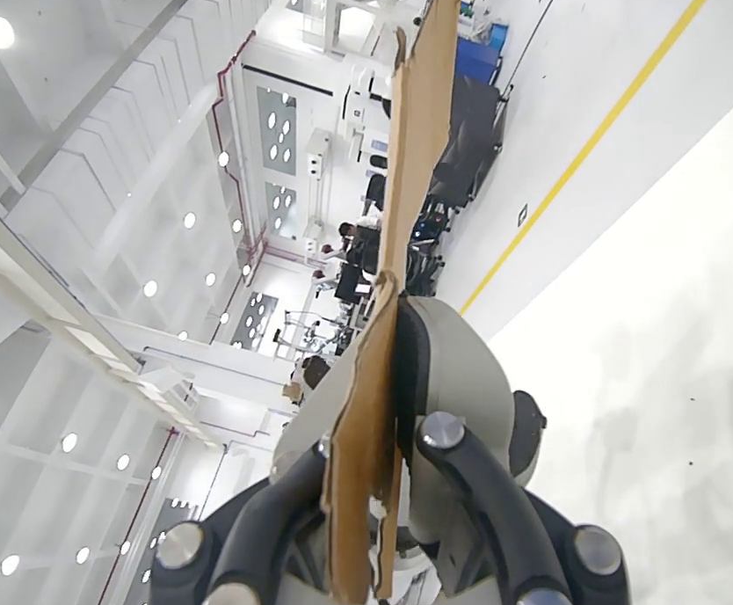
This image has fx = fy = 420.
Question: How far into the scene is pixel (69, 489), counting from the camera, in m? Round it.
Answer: About 5.37m

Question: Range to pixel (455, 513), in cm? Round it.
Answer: About 8cm

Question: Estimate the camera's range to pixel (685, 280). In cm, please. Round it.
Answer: About 31cm

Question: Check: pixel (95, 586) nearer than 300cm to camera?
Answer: No

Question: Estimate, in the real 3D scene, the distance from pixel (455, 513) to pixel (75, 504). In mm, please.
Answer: About 7132mm

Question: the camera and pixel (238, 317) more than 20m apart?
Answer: No

